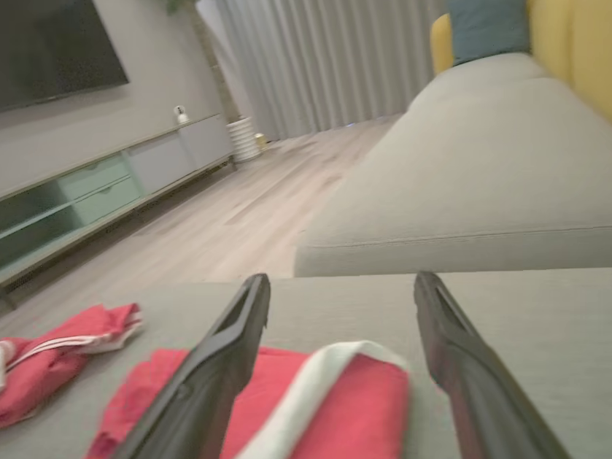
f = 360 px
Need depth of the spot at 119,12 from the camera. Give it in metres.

It's about 2.766 metres away.

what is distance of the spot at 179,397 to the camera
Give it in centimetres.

The depth is 6.7 centimetres.

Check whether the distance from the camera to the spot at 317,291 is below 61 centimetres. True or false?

true

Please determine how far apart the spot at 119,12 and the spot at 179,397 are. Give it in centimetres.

Estimated: 339.6 centimetres.

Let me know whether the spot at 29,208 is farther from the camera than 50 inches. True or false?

true

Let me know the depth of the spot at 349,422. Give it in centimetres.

Its depth is about 16.8 centimetres.

